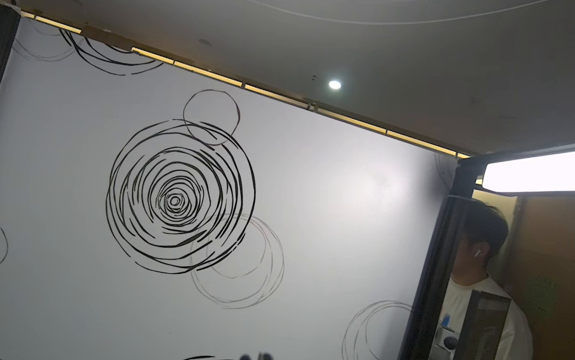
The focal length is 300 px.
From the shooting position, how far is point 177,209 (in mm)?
620

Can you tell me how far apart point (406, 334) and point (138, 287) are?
58.0 centimetres

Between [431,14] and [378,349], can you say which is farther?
[431,14]

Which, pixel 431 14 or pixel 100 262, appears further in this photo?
pixel 431 14

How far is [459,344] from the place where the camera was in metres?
0.499

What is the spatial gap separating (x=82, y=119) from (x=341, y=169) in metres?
0.571

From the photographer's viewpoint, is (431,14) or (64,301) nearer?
(64,301)

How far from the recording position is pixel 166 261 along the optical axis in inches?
24.08

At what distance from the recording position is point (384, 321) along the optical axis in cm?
66.4

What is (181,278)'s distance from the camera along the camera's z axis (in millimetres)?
614

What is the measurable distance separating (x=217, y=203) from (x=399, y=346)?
48.6 centimetres

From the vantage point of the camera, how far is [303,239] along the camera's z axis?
2.135 feet

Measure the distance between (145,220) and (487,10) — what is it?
75.87 inches

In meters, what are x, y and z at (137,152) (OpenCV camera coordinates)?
(-0.324, -0.056, 0.615)

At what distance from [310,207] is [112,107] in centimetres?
47.3

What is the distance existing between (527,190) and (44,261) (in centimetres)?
90.4

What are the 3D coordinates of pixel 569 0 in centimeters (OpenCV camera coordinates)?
(127.8, -76.5, 155.4)

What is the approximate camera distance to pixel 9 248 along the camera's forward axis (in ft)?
1.876

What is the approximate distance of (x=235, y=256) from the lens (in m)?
0.631

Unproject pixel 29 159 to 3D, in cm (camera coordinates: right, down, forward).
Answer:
(-55.6, -4.1, 58.6)

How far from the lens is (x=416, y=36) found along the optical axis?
1956mm
